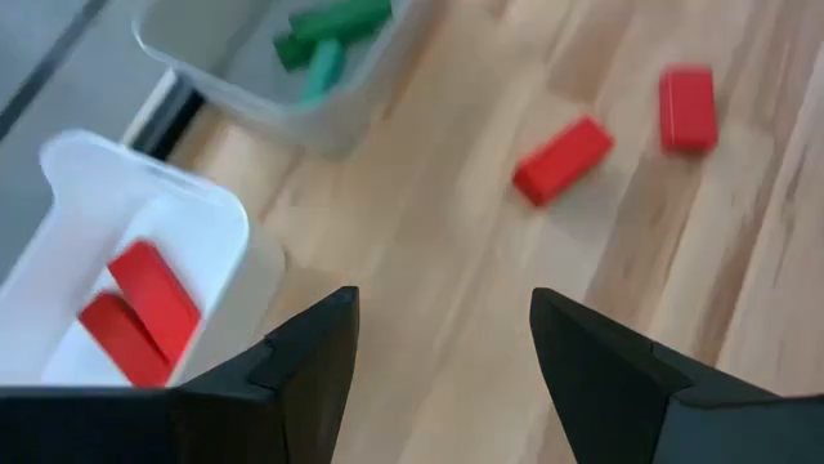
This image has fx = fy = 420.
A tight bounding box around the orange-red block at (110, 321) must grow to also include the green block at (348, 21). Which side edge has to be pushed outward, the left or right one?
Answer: Right.
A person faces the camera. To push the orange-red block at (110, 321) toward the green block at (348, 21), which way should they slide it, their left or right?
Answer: Left.
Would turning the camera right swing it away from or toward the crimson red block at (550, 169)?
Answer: Toward.
